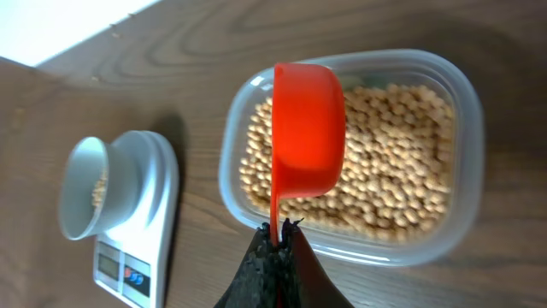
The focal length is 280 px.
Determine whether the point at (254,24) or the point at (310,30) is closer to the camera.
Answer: point at (310,30)
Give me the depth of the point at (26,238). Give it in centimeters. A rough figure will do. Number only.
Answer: 64
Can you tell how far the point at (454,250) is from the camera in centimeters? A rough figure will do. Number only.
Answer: 18
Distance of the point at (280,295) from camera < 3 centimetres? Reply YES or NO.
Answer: NO
